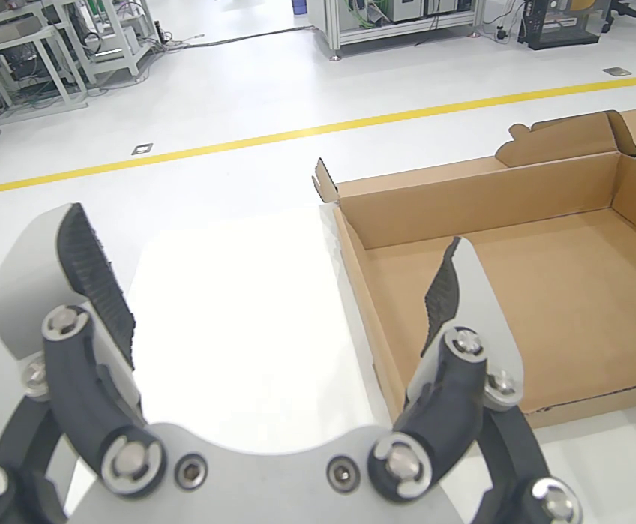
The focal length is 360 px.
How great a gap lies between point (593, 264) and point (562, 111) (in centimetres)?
200.2

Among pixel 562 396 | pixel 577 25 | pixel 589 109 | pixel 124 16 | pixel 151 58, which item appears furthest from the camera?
pixel 151 58

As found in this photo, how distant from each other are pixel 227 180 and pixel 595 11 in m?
2.852

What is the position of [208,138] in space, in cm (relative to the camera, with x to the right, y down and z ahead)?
(-66.9, -75.8, 208.2)

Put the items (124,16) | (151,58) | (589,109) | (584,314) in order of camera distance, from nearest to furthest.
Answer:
(584,314)
(589,109)
(124,16)
(151,58)

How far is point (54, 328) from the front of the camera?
7.7 cm

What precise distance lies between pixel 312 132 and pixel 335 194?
173.3 centimetres

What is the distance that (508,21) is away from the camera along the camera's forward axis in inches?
107.19

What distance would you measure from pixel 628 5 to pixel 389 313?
4.026 m

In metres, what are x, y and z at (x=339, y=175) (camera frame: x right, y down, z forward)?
(0.103, -0.414, 1.709)

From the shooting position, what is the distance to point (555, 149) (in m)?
0.499

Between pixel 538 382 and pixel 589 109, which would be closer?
pixel 538 382

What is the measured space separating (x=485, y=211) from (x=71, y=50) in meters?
3.993

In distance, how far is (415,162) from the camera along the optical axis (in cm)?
173.1

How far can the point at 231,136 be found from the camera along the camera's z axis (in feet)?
6.777

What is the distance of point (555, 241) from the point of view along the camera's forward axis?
1.315 ft

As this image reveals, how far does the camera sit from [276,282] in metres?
0.402

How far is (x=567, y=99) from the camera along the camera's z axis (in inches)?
78.34

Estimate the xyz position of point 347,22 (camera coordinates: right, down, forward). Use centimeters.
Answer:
(25.1, -189.4, 268.4)

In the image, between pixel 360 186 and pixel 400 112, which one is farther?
pixel 400 112

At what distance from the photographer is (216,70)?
2886 mm

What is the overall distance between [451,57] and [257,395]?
2.869 m

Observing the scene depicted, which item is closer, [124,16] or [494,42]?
[494,42]
